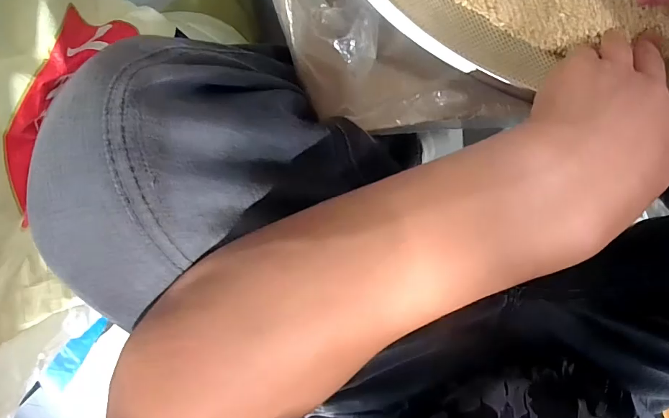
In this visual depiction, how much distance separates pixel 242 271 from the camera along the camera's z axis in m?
0.173

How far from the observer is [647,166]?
0.157 meters

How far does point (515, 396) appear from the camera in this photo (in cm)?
21.5

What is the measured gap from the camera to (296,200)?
226mm

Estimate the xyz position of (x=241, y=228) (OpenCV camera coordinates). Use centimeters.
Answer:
(-4.4, 0.8, 20.6)

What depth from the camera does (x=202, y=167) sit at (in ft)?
0.635

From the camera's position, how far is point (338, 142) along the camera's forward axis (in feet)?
0.788

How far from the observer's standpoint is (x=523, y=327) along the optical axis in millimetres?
309

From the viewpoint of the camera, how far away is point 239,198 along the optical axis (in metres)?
0.204

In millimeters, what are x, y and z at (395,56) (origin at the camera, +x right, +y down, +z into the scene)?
(36, -106, 293)

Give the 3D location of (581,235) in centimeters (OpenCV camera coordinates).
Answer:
(9.4, 0.9, 15.0)

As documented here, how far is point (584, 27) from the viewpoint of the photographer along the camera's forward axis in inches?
9.70
